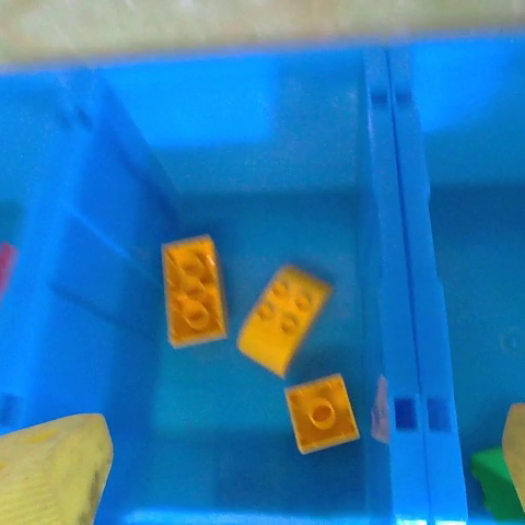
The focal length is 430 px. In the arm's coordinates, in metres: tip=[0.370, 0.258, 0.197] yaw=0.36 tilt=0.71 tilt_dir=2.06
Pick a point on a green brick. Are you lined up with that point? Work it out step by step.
Green brick: at (486, 469)
Where the gripper would land if it went straight down: (335, 399)
Gap right in the picture ≈ 0.073 m
Gap up in the picture ≈ -0.035 m
Picture right, in the arm's axes = (cos(yaw), sin(yaw)) = (cos(0.36), sin(0.36)) = (0.936, 0.352)
Picture up, in the arm's axes = (-sin(yaw), cos(yaw)) = (-0.352, 0.936)
Move = gap right · picture right + gap up · picture up = 0.073 · (0.936, 0.352) + (-0.035) · (-0.352, 0.936) = (0.081, -0.007) m
Target = tip + move = (0.370, 0.258) + (0.081, -0.007) = (0.451, 0.251) m
Length of the move = √(0.081² + (-0.007)²) = 0.081 m
Lined up (within 0.02 m)? 0.081 ≥ 0.02, so no
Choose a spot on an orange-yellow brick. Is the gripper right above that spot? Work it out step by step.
Orange-yellow brick: at (293, 298)
Where the gripper would land if it went straight down: (335, 399)
Gap right in the picture ≈ -0.023 m
Gap up in the picture ≈ 0.057 m
Picture right, in the arm's axes = (cos(yaw), sin(yaw)) = (cos(0.36), sin(0.36)) = (0.936, 0.352)
Picture up, in the arm's axes = (-sin(yaw), cos(yaw)) = (-0.352, 0.936)
Move = gap right · picture right + gap up · picture up = -0.023 · (0.936, 0.352) + 0.057 · (-0.352, 0.936) = (-0.042, 0.045) m
Target = tip + move = (0.370, 0.258) + (-0.042, 0.045) = (0.328, 0.303) m
Length of the move = √((-0.042)² + 0.045²) = 0.062 m
Lined up (within 0.02 m)? 0.062 ≥ 0.02, so no
